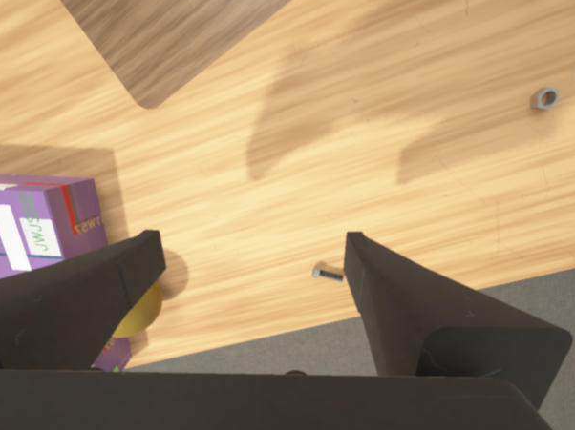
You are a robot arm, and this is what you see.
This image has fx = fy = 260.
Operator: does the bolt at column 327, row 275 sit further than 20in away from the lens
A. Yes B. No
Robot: B. No
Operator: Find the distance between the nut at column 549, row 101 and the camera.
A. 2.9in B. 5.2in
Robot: B. 5.2in
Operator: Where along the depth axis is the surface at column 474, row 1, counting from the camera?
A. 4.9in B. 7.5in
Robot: A. 4.9in
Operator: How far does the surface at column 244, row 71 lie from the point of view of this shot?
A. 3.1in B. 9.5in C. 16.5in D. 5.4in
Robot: D. 5.4in
